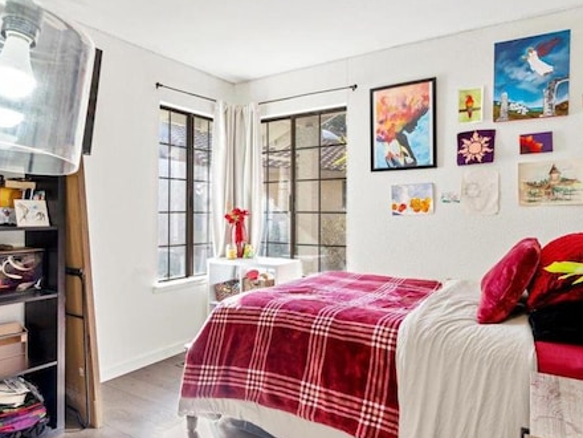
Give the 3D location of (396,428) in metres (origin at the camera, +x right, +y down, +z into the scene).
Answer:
(0.41, 0.82, 1.65)

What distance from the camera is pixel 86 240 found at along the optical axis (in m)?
2.45

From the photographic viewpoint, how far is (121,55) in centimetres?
312

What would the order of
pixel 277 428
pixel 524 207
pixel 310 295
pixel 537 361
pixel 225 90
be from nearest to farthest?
pixel 537 361
pixel 277 428
pixel 310 295
pixel 524 207
pixel 225 90

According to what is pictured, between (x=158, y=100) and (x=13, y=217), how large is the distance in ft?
5.21

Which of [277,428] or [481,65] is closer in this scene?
[277,428]

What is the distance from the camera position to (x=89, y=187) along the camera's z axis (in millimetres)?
2947

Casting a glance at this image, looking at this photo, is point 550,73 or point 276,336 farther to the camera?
point 550,73

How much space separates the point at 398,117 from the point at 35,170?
9.67ft

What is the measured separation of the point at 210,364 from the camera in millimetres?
2136

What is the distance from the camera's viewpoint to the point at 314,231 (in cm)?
396

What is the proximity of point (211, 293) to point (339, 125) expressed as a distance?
1.97 metres

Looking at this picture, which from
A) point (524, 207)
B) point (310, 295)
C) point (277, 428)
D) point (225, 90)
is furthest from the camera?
point (225, 90)

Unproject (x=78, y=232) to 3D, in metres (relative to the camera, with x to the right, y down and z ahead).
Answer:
(-1.27, 0.08, 2.46)

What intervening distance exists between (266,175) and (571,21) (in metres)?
2.75

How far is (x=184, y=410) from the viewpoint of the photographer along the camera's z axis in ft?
7.17

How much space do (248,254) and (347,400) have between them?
2279 millimetres

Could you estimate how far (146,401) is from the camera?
271cm

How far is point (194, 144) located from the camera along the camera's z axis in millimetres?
3900

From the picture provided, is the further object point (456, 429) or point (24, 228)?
point (24, 228)

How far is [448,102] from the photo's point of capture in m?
3.15

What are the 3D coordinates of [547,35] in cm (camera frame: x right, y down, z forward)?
(175, -125, 277)

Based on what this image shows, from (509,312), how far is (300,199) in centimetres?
248
